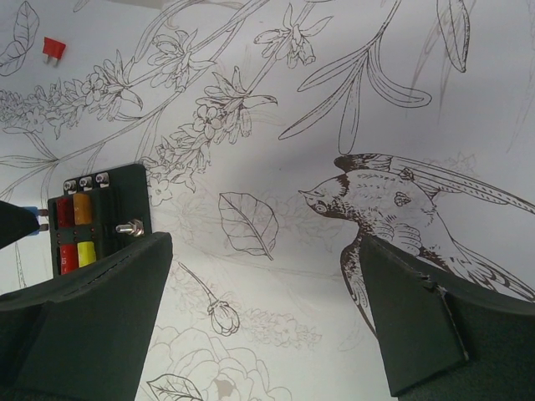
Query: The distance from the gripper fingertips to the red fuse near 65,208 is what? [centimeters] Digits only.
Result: 14.1
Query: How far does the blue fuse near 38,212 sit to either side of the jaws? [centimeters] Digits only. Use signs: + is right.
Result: -14.6
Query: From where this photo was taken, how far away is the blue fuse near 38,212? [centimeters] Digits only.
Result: 21.2
